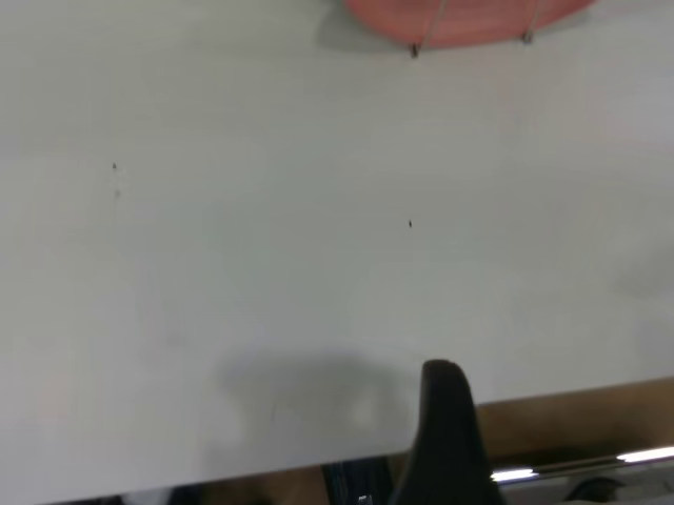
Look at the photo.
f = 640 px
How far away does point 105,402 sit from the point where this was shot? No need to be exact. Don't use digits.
four hundred fifty millimetres
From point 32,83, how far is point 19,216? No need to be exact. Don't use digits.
ninety-nine millimetres
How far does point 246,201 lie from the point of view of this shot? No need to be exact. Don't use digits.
four hundred sixty-nine millimetres
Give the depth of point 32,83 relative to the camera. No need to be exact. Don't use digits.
four hundred seventy-seven millimetres
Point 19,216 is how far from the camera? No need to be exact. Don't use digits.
four hundred sixty-six millimetres
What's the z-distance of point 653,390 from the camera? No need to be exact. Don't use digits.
four hundred sixty-one millimetres
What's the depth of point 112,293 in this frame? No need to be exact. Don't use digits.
four hundred sixty millimetres
